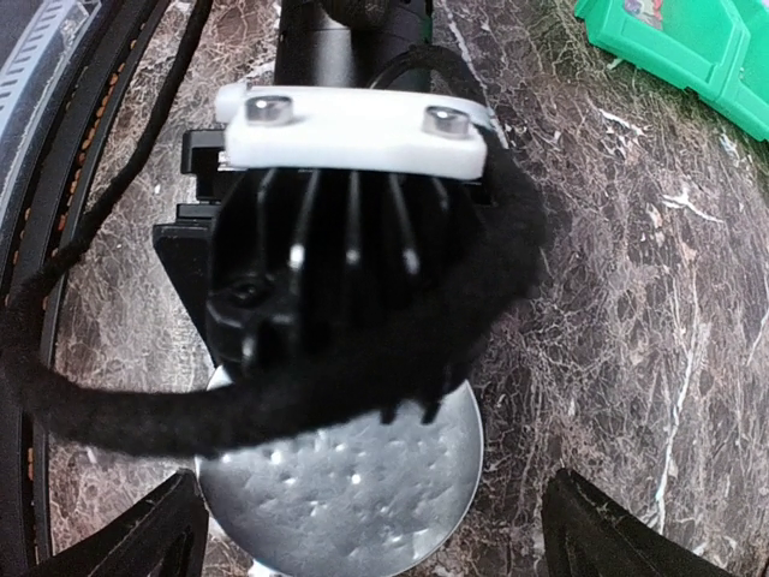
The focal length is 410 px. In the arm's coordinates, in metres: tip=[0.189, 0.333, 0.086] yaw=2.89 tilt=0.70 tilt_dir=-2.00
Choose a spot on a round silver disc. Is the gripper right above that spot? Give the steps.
Round silver disc: pixel (358, 498)
Spot straight below the gripper: (369, 488)
Gap right in the picture ≈ -0.003 m
Gap up in the picture ≈ -0.003 m
Picture right, in the arm's axes = (cos(yaw), sin(yaw)) = (cos(2.89), sin(2.89)) = (-0.969, 0.249)
Picture up, in the arm's axes = (-sin(yaw), cos(yaw)) = (-0.249, -0.969)
Move = gap right × picture right + gap up × picture up = -0.003 × (-0.969, 0.249) + (-0.003) × (-0.249, -0.969) = (0.004, 0.002) m
New position = tip + move = (0.189, 0.333) + (0.004, 0.002) = (0.193, 0.335) m
Length of the move = √(0.004² + 0.002²) = 0.004 m
Lined up (within 0.02 m)? 0.004 < 0.02, so yes
